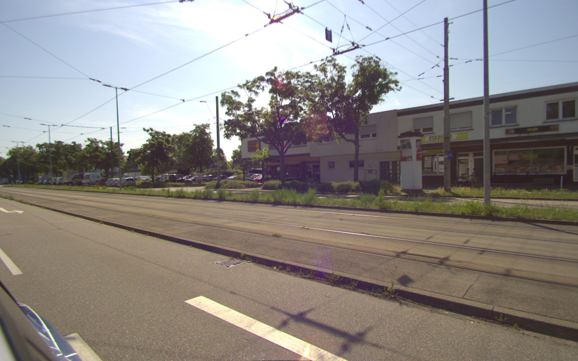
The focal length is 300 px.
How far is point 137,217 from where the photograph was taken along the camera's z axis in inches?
467

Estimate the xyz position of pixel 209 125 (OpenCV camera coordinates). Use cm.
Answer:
(-1225, -848, 4876)

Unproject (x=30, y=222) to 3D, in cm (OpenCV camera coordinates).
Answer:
(-961, 156, 1135)

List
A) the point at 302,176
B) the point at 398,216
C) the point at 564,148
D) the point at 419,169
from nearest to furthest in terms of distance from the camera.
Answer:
the point at 398,216 → the point at 419,169 → the point at 564,148 → the point at 302,176

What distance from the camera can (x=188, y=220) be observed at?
10455 millimetres

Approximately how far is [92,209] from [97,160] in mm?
51123

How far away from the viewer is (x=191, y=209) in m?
14.1

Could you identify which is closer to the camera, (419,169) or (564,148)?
(419,169)

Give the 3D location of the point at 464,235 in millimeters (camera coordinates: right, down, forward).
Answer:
(4127, 1239, 6897)

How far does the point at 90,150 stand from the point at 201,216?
63.1 metres

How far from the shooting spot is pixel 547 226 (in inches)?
301

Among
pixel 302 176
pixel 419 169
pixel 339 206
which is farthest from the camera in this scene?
pixel 302 176

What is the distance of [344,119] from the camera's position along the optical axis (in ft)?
74.7

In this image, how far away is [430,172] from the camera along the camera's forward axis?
2796 cm

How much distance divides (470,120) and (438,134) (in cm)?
243

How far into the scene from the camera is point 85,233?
876 centimetres

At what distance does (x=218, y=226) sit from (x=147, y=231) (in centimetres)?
195

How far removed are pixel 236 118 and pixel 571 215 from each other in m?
26.9

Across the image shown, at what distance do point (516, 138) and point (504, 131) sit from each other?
3.19ft

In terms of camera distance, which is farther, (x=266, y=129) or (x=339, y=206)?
(x=266, y=129)

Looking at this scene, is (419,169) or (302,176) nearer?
(419,169)

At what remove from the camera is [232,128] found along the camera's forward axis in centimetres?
2808

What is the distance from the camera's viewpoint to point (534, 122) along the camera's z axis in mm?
21440
